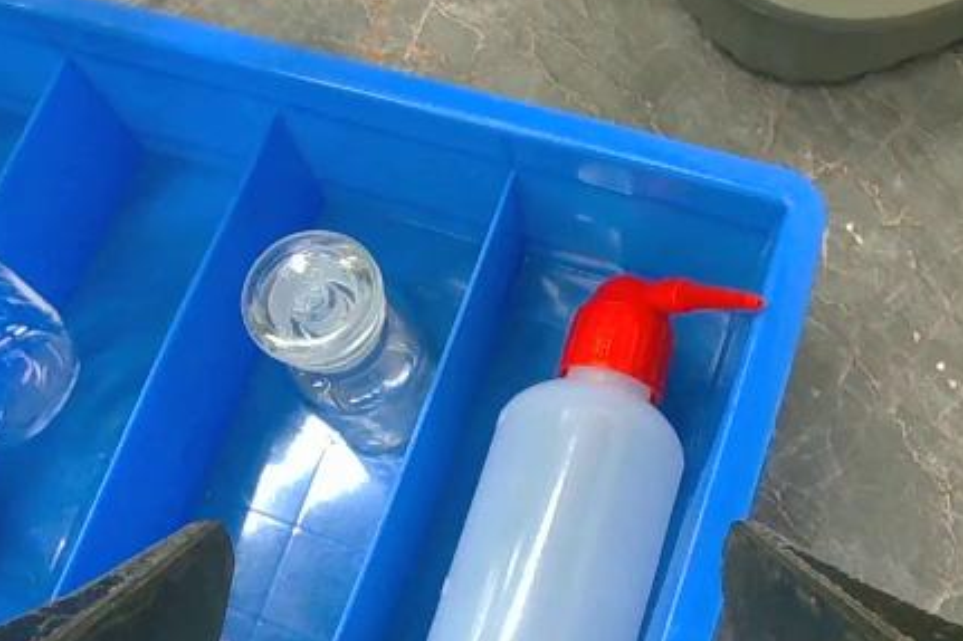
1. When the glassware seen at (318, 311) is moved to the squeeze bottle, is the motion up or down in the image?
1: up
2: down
2
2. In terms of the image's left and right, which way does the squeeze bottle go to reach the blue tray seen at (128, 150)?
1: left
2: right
1
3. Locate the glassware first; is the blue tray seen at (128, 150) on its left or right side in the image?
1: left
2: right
1
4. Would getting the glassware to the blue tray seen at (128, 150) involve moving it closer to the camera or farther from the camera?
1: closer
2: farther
2
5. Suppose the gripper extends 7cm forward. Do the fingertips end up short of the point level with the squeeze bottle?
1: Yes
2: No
2
